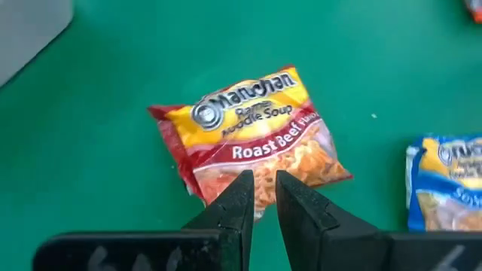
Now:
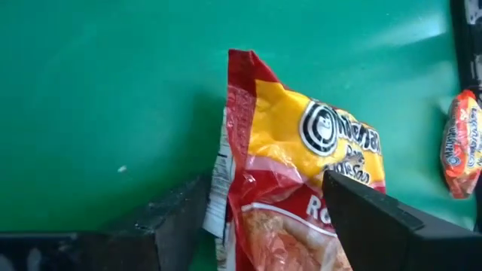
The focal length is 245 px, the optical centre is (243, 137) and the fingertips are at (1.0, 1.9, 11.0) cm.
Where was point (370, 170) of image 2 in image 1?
[288, 102]
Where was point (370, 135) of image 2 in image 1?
[272, 82]
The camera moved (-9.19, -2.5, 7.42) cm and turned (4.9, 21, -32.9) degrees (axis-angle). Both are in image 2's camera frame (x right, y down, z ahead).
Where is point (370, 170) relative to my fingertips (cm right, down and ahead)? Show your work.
In image 1: (288, 102)
Lens distortion: small
With the camera's turn undone = (288, 102) rotated by (-4.9, -21, 32.9) degrees = (208, 127)
Disparity in x = 208 − 370 = -162 px
Pixels from centre = 208 − 243 = -35 px
Depth = (focal length × move right − pixels from centre × move ahead) / disparity = (245 × (-9.19) − (-35) × 7.42) / (-162) = (-2251.55 − (-259.7)) / (-162) = -1991.85 / (-162) = 12.3 cm
Right of the camera = (x − centre x) × depth / focal length = (370 − 243) × 12.3 / 245 = 6.4 cm
Down from the camera = (y − centre y) × depth / focal length = (170 − 137) × 12.3 / 245 = 1.7 cm
From the fingertips = (right, down, depth) − fingertips = (6.4, 1.7, 12.3) − (1.0, 1.9, 11.0) = (5.4, -0.2, 1.3) cm
Is that point where the fingertips would close? no
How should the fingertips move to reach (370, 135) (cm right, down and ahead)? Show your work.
In image 1: (272, 82)
Lens distortion: small
With the camera's turn undone = (272, 82) rotated by (-4.9, -21, 32.9) degrees = (206, 102)
Disparity in x = 206 − 370 = -164 px
Pixels from centre = 206 − 243 = -37 px
Depth = (focal length × move right − pixels from centre × move ahead) / disparity = (245 × (-9.19) − (-37) × 7.42) / (-164) = (-2251.55 − (-274.54)) / (-164) = -1977.01 / (-164) = 12.1 cm
Right of the camera = (x − centre x) × depth / focal length = (370 − 243) × 12.1 / 245 = 6.3 cm
Down from the camera = (y − centre y) × depth / focal length = (135 − 137) × 12.1 / 245 = -0.1 cm
From the fingertips = (right, down, depth) − fingertips = (6.3, -0.1, 12.1) − (1.0, 1.9, 11.0) = (5.3, -2.0, 1.1) cm
Is that point where the fingertips would close? no
